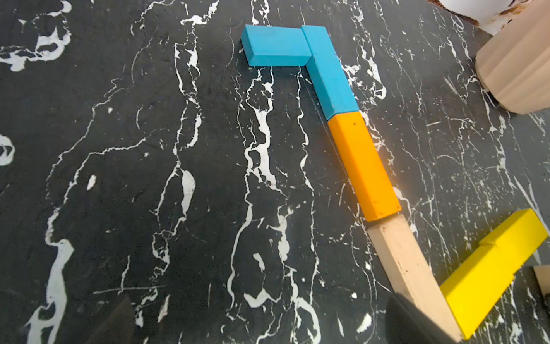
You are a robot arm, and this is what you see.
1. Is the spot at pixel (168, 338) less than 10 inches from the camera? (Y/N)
Y
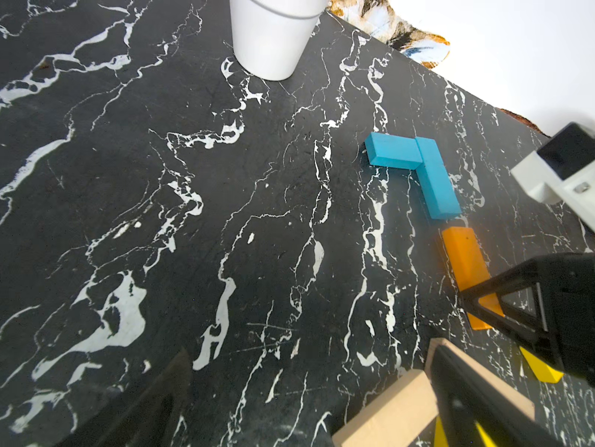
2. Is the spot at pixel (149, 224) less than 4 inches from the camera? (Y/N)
N
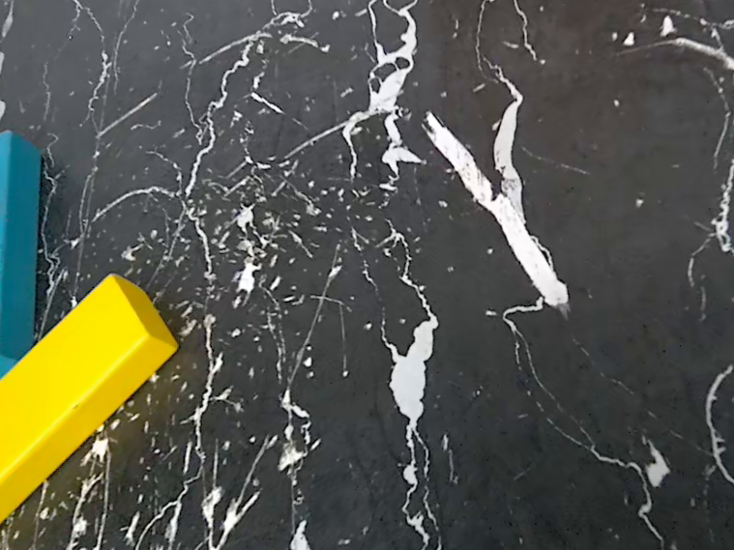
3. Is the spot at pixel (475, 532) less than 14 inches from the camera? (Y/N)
Y
